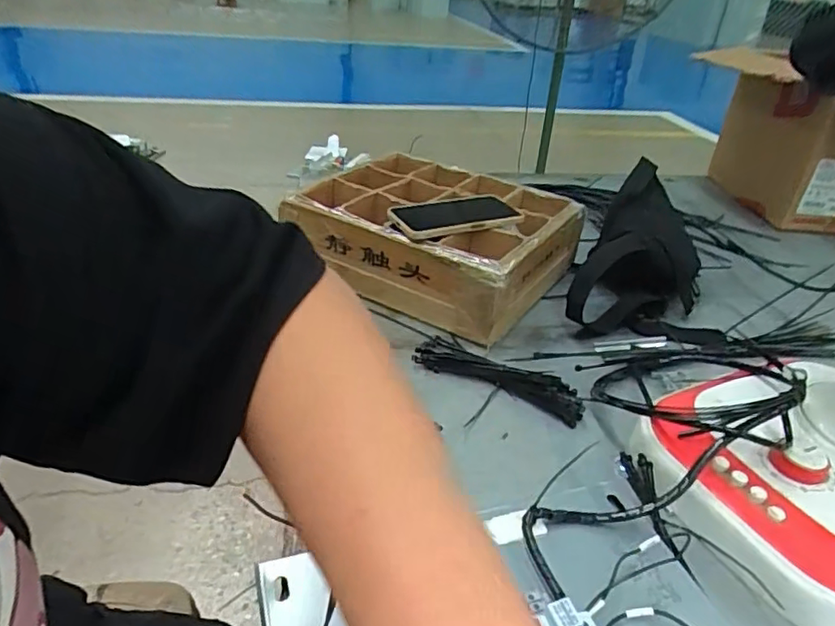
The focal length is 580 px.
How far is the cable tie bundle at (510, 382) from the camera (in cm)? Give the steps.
Edge pixels: (421, 344), (584, 410)
Physical span ≈ 19.0 cm
Span in pixels = √((584 - 421)² + (410 - 344)²) = 176 px
Depth = focal length · physical span / span in pixels = 580 · 19.0 / 176 = 62.6 cm
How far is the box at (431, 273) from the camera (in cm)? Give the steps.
Edge pixels: (290, 195), (556, 283)
Physical span ≈ 40.0 cm
Span in pixels = √((556 - 290)² + (283 - 195)²) = 280 px
Depth = focal length · physical span / span in pixels = 580 · 40.0 / 280 = 82.9 cm
